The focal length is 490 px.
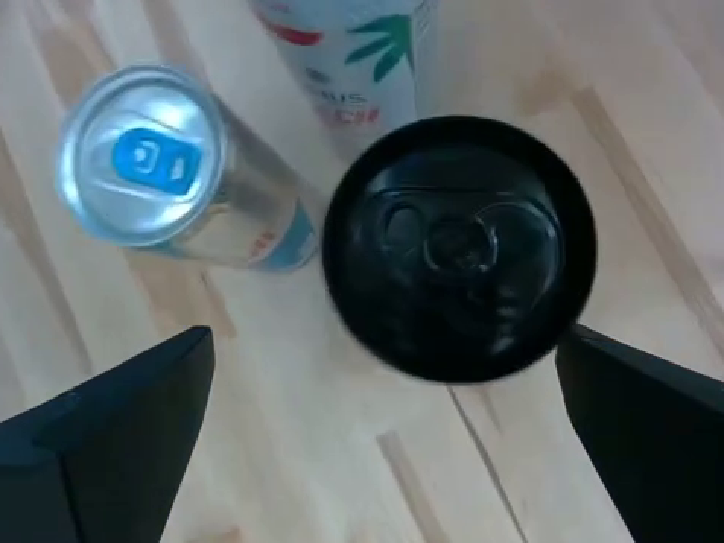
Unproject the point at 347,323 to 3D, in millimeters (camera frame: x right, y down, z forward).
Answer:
(-3, 11, 101)

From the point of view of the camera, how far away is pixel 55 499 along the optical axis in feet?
0.174

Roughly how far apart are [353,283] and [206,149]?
6.2cm

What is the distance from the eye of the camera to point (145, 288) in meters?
0.276

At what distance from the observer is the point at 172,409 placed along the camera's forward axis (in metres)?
0.082

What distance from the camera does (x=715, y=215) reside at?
238mm

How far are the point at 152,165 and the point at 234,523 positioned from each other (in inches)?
8.22

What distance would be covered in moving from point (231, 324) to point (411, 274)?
0.615 feet

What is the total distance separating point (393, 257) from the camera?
10.1 centimetres

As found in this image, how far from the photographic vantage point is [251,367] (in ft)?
0.866

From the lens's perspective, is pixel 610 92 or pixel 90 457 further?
pixel 610 92

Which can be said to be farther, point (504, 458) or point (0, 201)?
point (0, 201)

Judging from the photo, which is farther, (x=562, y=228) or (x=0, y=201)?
(x=0, y=201)

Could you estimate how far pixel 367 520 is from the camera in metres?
0.251

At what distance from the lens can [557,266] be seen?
9.9 cm

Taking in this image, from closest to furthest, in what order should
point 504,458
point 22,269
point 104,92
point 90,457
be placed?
1. point 90,457
2. point 104,92
3. point 504,458
4. point 22,269

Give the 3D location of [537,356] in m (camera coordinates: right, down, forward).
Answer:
(0.035, 0.017, 0.099)

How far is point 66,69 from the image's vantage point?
0.293m

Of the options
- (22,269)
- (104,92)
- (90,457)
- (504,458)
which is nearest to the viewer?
(90,457)

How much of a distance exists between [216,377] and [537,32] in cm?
25.0

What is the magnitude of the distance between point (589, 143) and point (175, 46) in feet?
0.777

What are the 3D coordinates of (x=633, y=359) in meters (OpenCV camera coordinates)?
(0.051, 0.016, 0.093)
